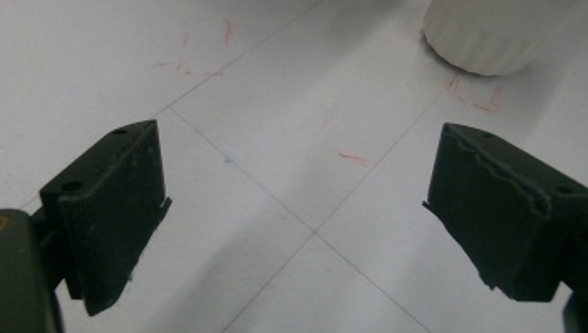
- Tell me the distance from the viewpoint to pixel (72, 159). Report lengths in millimetres. Number only.
= 153
- Which has the larger depth value, pixel (354, 139) or pixel (376, 12)?
= pixel (376, 12)
- Is the distance from the camera to pixel (500, 163) smaller than the distance from the camera to the white cup seen at (505, 19)? Answer yes or no.
= yes
